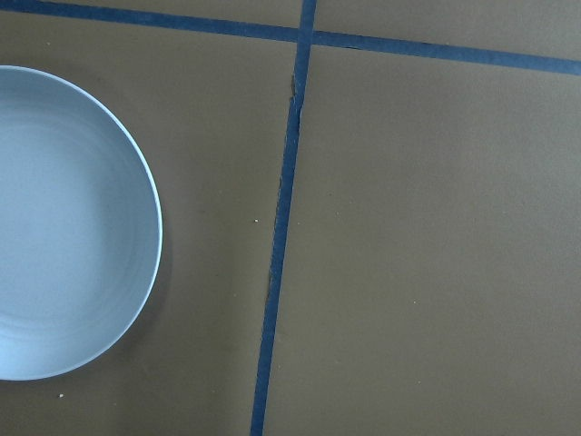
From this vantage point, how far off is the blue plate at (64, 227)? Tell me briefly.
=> Its depth is about 32.2 cm.
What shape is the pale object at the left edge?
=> It looks round, with part of it cut off by the edge of the photo.
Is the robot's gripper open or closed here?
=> No gripper is visible in the photo, so I can't tell whether it's open or closed.
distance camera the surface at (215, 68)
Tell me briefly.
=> The surface at (215, 68) sits about 31.2 cm away.
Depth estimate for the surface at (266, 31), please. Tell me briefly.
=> I'd estimate 30.9 cm.
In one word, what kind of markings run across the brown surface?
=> Lines
